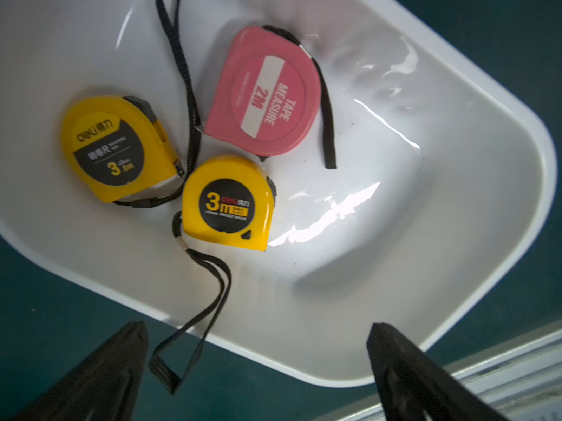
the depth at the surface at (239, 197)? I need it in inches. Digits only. 5.5
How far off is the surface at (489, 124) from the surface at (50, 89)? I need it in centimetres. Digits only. 20.6
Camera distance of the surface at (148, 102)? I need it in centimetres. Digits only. 13.3
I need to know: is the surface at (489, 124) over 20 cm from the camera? no
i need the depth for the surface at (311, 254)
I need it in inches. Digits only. 7.4
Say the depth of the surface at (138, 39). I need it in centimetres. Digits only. 12.8
